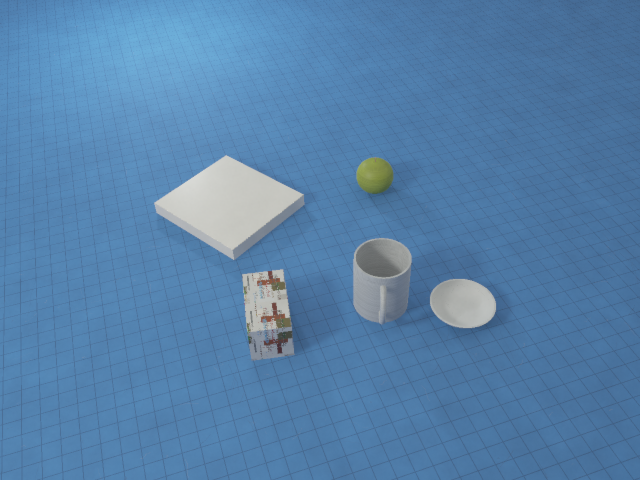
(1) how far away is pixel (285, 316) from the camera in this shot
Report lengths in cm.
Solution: 100.1
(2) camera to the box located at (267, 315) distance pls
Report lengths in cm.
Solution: 100.3
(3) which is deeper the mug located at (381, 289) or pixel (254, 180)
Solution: pixel (254, 180)
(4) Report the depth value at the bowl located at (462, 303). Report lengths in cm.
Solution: 109.7
